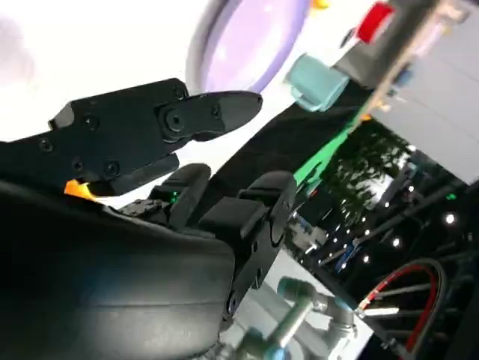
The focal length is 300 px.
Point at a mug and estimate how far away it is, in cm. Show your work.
Location: (318, 84)
Edge pixels: (301, 106), (325, 65)
Apparent span = sqrt((325 - 301)^2 + (106 - 65)^2) = 48 px
True span ≈ 8.8 cm
Depth = focal length * true span / apparent span = 300 * 8.8 / 48 = 55.0 cm
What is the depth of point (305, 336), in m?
1.56
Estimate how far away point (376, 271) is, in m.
5.26
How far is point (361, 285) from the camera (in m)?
5.39
